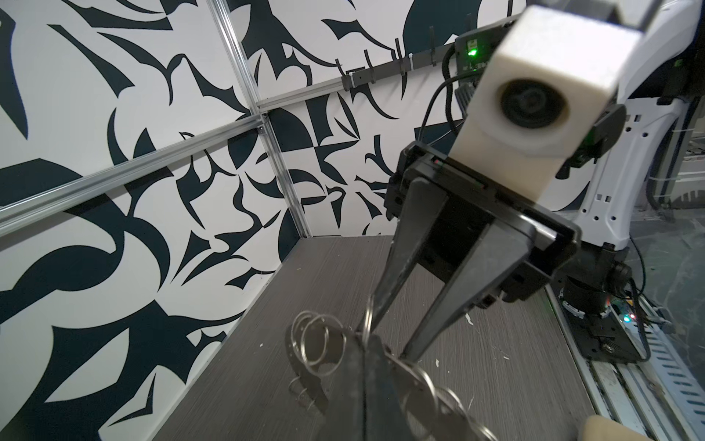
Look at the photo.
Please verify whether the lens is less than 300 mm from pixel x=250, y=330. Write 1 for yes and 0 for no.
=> 0
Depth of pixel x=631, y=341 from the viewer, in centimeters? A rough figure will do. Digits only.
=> 39
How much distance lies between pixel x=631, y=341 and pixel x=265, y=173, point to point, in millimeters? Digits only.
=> 922
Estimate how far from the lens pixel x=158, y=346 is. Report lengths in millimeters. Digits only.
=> 503
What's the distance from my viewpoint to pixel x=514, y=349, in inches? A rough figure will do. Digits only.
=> 17
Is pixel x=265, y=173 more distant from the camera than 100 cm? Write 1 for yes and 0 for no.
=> 0
